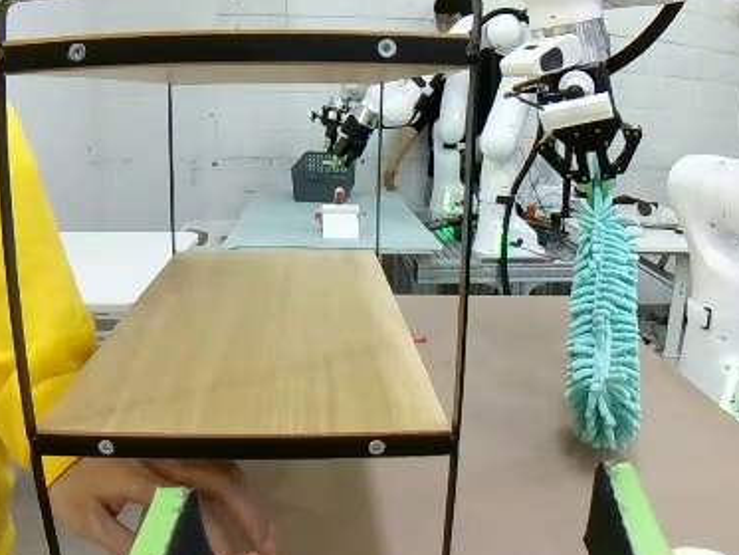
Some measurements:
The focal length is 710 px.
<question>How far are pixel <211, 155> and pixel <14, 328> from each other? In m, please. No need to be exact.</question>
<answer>3.4m</answer>
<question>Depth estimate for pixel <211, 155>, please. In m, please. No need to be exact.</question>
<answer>3.5m</answer>
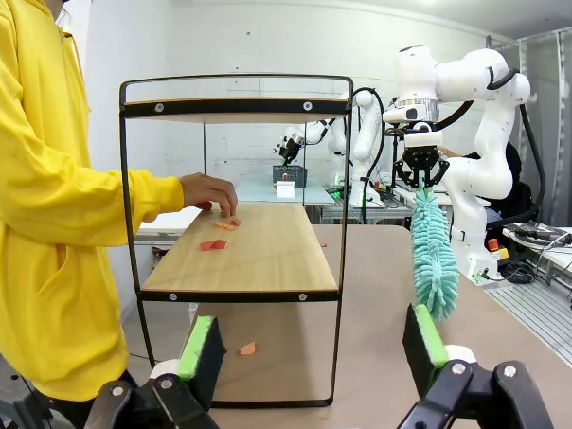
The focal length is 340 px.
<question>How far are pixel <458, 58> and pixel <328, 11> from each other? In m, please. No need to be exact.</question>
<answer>1.7m</answer>
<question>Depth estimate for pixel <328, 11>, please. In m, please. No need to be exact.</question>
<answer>3.3m</answer>
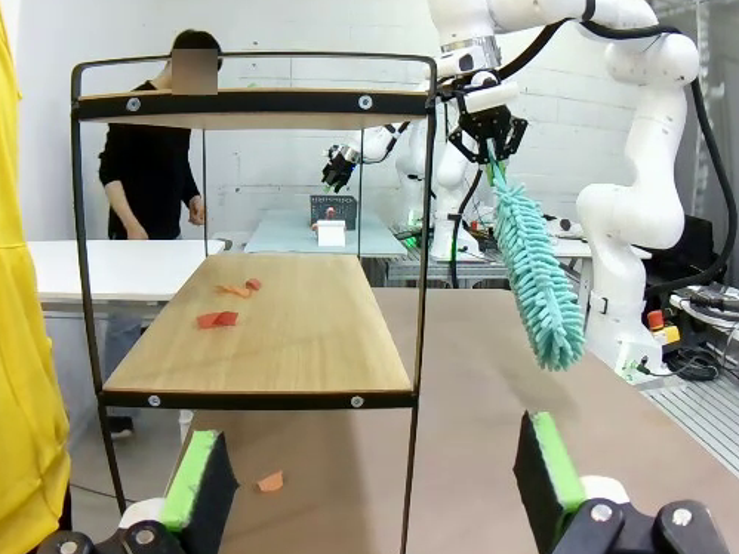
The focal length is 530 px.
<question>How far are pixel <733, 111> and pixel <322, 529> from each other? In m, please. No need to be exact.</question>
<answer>3.6m</answer>
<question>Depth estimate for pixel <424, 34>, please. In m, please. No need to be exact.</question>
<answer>3.5m</answer>
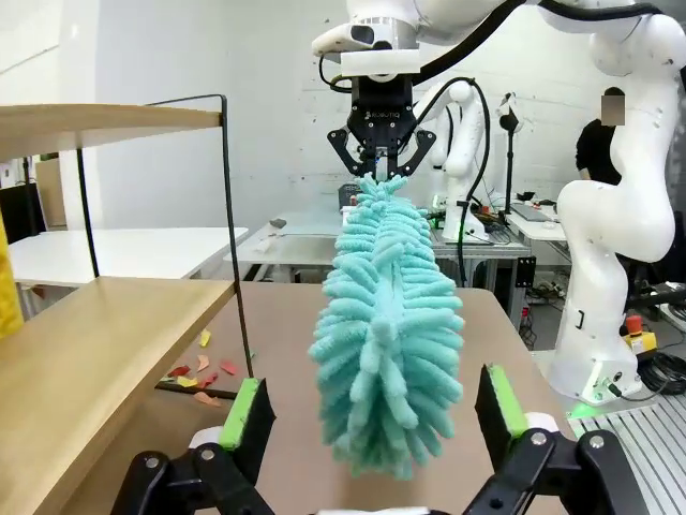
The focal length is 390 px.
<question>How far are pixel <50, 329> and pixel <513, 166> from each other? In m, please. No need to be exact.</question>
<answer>3.5m</answer>
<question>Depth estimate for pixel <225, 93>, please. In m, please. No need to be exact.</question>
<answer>2.9m</answer>
